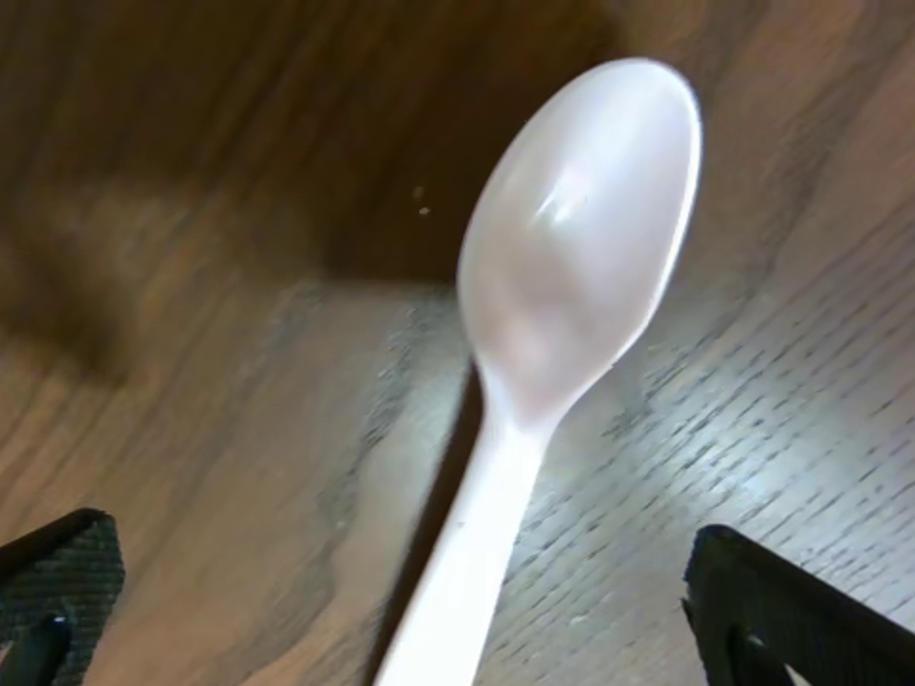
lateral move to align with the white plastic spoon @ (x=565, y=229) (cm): 3 to the right
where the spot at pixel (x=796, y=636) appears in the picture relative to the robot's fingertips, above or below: below
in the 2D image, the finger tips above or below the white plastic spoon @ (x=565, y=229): below
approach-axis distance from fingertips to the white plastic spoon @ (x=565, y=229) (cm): 3
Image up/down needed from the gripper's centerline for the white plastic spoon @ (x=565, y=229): up
